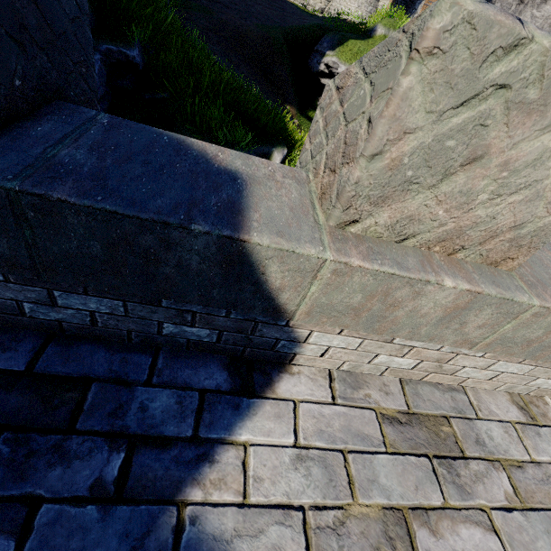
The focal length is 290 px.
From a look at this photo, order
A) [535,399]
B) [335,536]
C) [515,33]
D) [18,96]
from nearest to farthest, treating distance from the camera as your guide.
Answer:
1. [515,33]
2. [18,96]
3. [335,536]
4. [535,399]

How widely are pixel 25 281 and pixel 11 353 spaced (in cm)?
51

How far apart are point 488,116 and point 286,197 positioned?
3.22 feet

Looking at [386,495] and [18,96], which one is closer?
[18,96]

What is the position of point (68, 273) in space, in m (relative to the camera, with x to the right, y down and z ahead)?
(-1.04, -0.01, 1.43)

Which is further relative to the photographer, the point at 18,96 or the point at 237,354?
the point at 237,354

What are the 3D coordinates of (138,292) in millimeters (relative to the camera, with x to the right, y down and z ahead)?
(-737, 92, 1540)

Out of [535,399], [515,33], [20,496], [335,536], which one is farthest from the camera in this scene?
[535,399]

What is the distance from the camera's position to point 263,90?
13.6 m

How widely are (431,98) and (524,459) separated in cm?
266

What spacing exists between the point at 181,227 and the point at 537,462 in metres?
3.09

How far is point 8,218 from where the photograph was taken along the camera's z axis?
3.92 ft

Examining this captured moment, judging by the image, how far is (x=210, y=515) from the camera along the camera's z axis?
142 cm

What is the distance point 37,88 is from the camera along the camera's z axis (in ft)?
4.95

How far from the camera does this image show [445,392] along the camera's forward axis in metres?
2.39

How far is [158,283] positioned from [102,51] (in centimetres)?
679

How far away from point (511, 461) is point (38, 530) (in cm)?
294

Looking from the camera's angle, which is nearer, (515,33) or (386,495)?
(515,33)

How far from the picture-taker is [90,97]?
2059 millimetres

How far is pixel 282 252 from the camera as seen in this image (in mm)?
1373

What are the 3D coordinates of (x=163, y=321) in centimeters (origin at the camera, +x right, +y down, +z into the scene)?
(-68, 28, 174)

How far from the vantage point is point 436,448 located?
2046 millimetres

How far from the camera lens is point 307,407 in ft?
6.44
